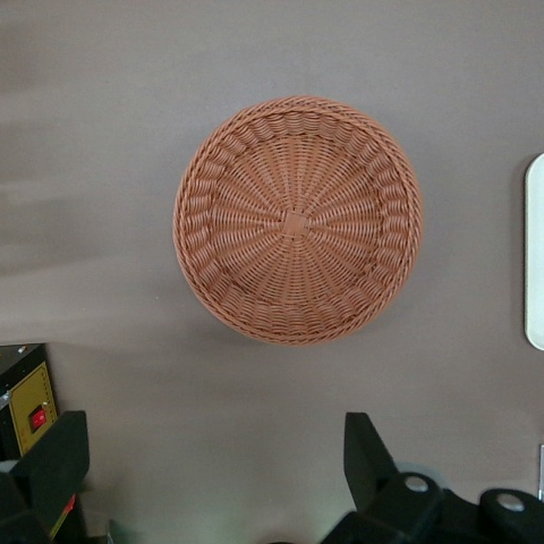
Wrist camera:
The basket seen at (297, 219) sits 42.4 cm from the gripper's fingertips.
